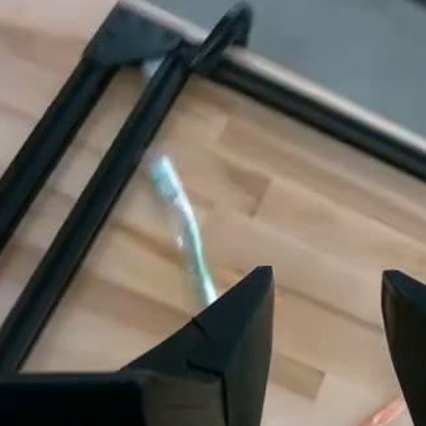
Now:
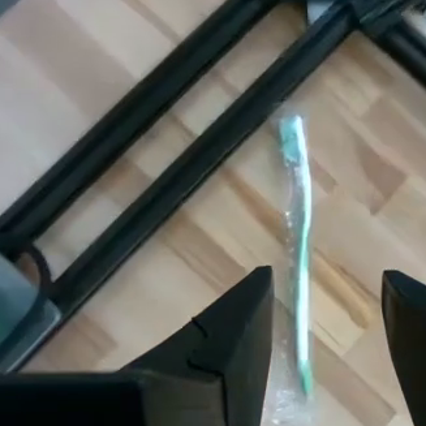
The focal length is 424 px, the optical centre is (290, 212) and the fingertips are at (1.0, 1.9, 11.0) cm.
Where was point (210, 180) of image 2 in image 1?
[101, 233]
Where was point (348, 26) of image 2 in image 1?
[183, 72]
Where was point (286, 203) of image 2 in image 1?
[176, 232]
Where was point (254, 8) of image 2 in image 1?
[98, 77]
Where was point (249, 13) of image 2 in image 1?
[94, 83]
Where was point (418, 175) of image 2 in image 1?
[279, 175]
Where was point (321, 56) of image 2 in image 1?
[168, 102]
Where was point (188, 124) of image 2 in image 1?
[66, 191]
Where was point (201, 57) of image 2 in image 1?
[61, 131]
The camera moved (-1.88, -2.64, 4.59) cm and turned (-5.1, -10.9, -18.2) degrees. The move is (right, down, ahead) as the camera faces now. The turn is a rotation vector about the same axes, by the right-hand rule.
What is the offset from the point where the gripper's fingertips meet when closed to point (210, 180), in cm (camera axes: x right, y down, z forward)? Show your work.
Same point in image 1: (101, 233)
Lens distortion: small
With the camera's turn undone = (101, 233) rotated by (5.1, 10.9, 18.2) degrees = (198, 151)
Shift in y = 151 − 180 = -29 px
Pixels from centre = 151 − 212 = -61 px
Depth = (focal length × move down − pixels from centre × move ahead) / shift = (424 × (-2.64) − (-61) × 4.59) / (-29) = (-1119.36 − (-279.99)) / (-29) = -839.37 / (-29) = 28.9 cm
Right of the camera = (x − centre x) × depth / focal length = (210 − 290) × 28.9 / 424 = -5.5 cm
Down from the camera = (y − centre y) × depth / focal length = (180 − 212) × 28.9 / 424 = -2.2 cm
From the fingertips = (right, down, depth) − fingertips = (-5.5, -2.2, 28.9) − (1.0, 1.9, 11.0) = (-6.5, -4.1, 17.9) cm
Would the fingertips close on that exact spot? no
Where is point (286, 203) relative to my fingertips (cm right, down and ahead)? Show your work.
Same point in image 1: (176, 232)
Lens distortion: small
With the camera's turn undone = (176, 232) rotated by (5.1, 10.9, 18.2) degrees = (263, 172)
Shift in y = 172 − 203 = -31 px
Pixels from centre = 172 − 212 = -40 px
Depth = (focal length × move down − pixels from centre × move ahead) / shift = (424 × (-2.64) − (-40) × 4.59) / (-31) = (-1119.36 − (-183.6)) / (-31) = -935.76 / (-31) = 30.2 cm
Right of the camera = (x − centre x) × depth / focal length = (286 − 290) × 30.2 / 424 = -0.3 cm
Down from the camera = (y − centre y) × depth / focal length = (203 − 212) × 30.2 / 424 = -0.6 cm
From the fingertips = (right, down, depth) − fingertips = (-0.3, -0.6, 30.2) − (1.0, 1.9, 11.0) = (-1.3, -2.5, 19.2) cm
Would the fingertips close on that exact spot? no
